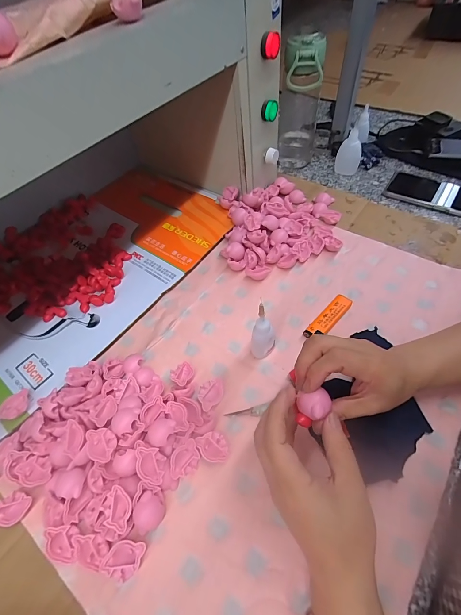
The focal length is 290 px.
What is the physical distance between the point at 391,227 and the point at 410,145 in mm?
234

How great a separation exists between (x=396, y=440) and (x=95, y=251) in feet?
1.58

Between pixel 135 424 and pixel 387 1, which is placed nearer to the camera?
pixel 135 424

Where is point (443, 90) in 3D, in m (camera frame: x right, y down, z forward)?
(0.514, -0.524, 0.707)

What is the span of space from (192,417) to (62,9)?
395mm

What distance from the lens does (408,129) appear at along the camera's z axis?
613 millimetres

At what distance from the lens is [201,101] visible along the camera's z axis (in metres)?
0.43

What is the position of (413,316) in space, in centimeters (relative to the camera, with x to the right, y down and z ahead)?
(24.3, 1.1, 38.8)

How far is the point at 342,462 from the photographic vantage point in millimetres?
217

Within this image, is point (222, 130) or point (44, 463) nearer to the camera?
point (44, 463)

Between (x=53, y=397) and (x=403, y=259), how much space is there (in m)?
0.50

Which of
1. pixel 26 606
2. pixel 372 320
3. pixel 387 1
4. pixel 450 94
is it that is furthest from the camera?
pixel 387 1

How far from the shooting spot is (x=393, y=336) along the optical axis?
37.0 centimetres

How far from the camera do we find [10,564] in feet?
0.89

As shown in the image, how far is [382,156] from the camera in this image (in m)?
0.60

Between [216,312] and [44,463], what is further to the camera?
[216,312]

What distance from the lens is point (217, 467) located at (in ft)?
0.99

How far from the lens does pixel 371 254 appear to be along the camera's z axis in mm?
452

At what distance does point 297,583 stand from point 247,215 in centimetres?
44.7

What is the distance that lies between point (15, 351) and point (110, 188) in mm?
348

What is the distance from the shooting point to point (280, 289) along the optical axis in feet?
1.43

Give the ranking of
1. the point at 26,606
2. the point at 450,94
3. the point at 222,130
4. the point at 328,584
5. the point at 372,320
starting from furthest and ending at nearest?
the point at 450,94 > the point at 222,130 > the point at 372,320 > the point at 26,606 > the point at 328,584

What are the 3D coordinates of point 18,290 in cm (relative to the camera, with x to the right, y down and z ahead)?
(-32.5, -2.7, 44.9)
